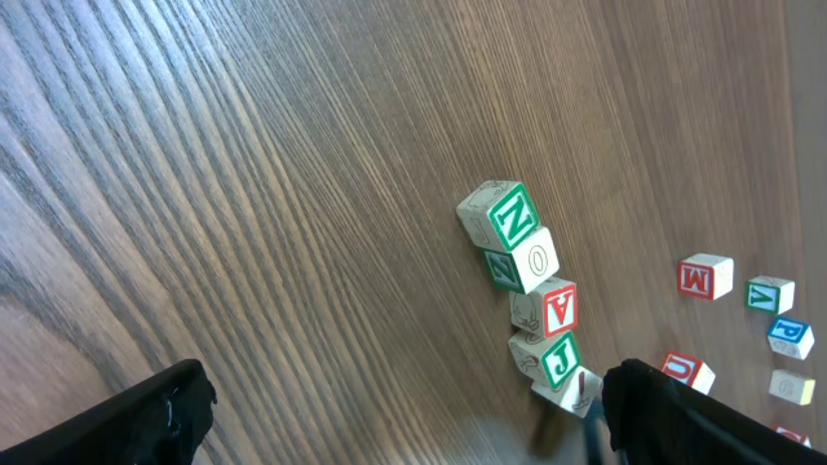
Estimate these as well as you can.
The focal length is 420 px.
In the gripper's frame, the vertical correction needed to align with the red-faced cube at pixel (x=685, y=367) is 0.192 metres down.
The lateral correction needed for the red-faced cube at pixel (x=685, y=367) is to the right.
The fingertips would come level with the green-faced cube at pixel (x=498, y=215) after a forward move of 0.136 metres.
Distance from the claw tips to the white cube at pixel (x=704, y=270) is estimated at 0.356 metres.
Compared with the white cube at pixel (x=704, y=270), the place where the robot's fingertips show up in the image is lower.
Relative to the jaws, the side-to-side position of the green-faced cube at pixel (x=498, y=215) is 0.045 metres to the right.
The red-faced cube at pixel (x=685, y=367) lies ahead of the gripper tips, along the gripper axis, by 0.205 metres.
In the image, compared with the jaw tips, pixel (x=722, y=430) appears lower.
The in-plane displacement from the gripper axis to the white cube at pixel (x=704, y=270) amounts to 0.246 metres to the right and 0.110 metres down.
